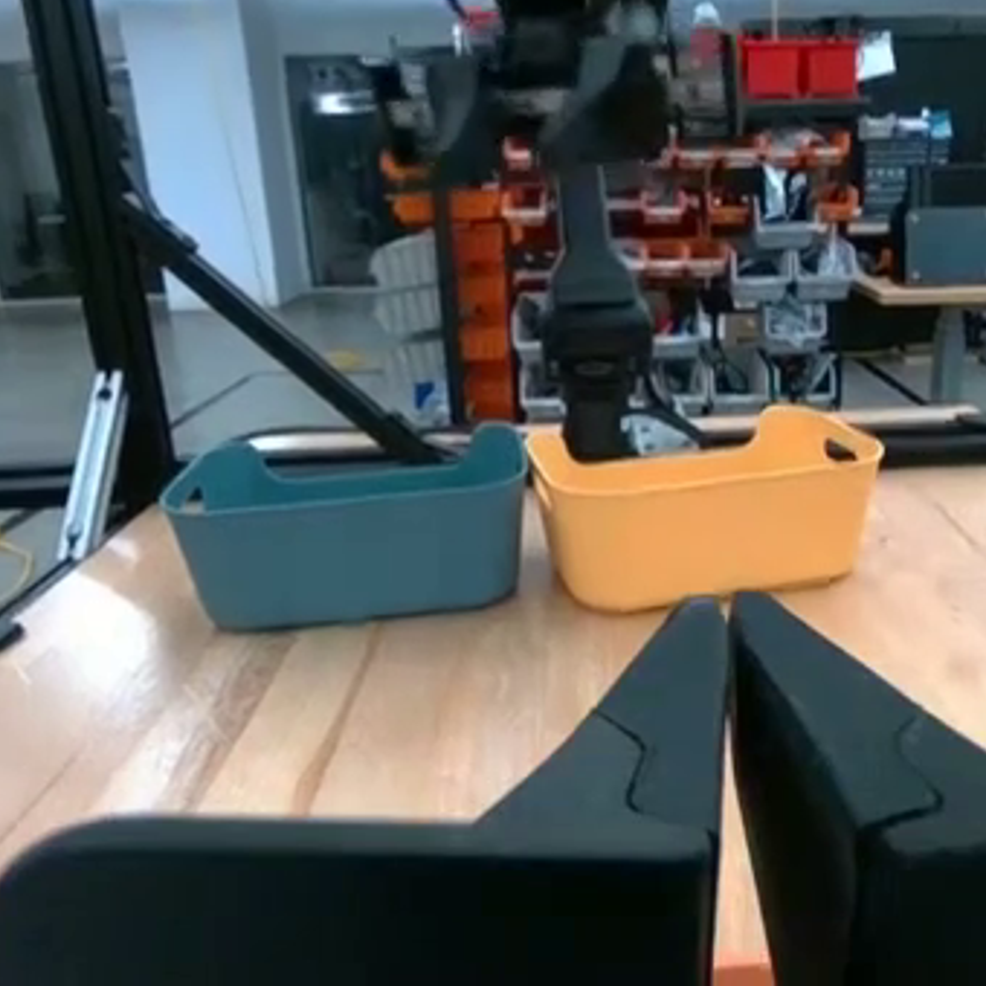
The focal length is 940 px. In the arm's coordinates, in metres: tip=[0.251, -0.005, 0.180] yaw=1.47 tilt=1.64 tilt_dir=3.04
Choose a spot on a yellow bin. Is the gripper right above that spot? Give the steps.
Yellow bin: at (706, 523)
Spot straight below the gripper: below the image
Offset right in the image ≈ 0.028 m
Offset up in the image ≈ 0.411 m
Image right, in the arm's axes = (cos(yaw), sin(yaw)) = (cos(1.47), sin(1.47)) = (0.101, 0.995)
Image up, in the arm's axes = (-sin(yaw), cos(yaw)) = (-0.995, 0.101)
Move = offset right × image right + offset up × image up = 0.028 × (0.101, 0.995) + 0.411 × (-0.995, 0.101) = (-0.406, 0.069) m
New position = tip + move = (0.251, -0.005) + (-0.406, 0.069) = (-0.155, 0.064) m
Distance to move = √((-0.406)² + 0.069²) = 0.412 m
Lined up (within 0.02 m)? 0.412 ≥ 0.02, so no
